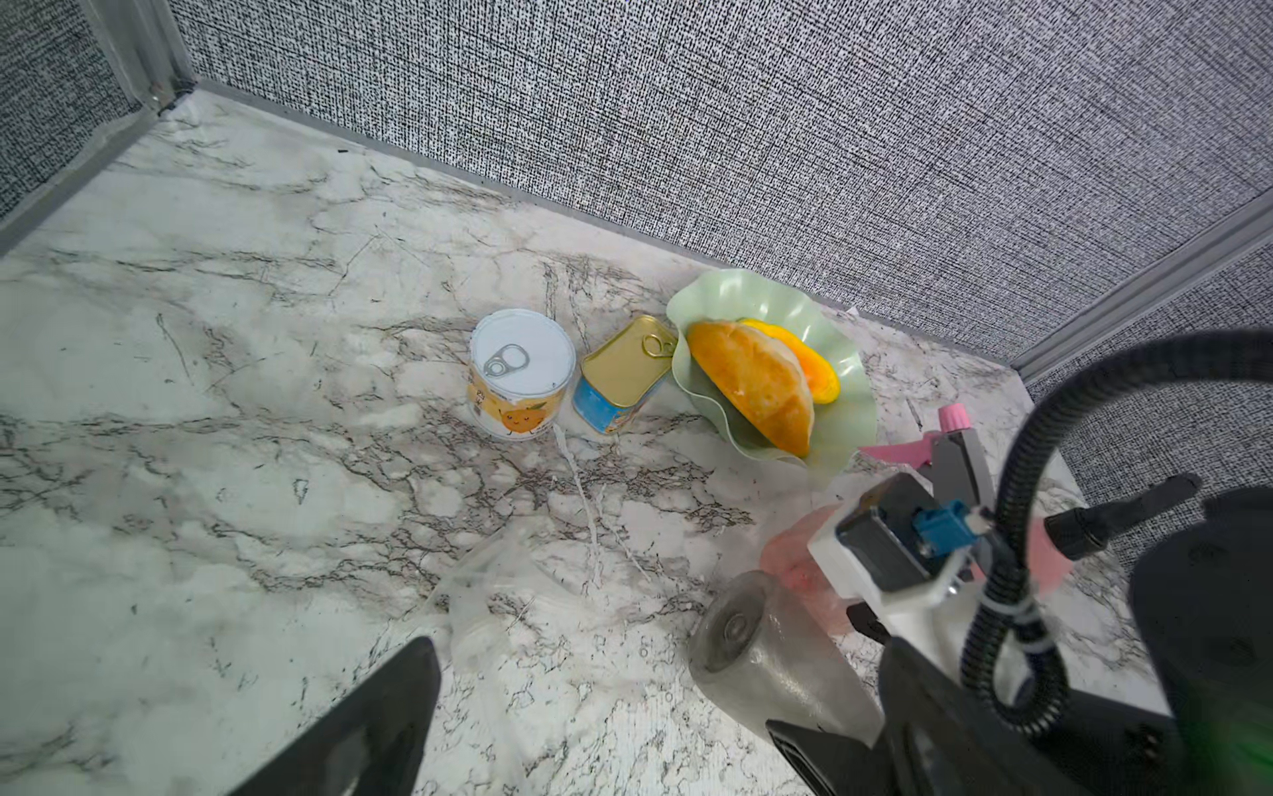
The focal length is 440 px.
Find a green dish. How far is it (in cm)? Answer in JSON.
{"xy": [736, 294], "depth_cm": 47.6}
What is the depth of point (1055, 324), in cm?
68.2
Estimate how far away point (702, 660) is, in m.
0.275
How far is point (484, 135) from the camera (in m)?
0.459
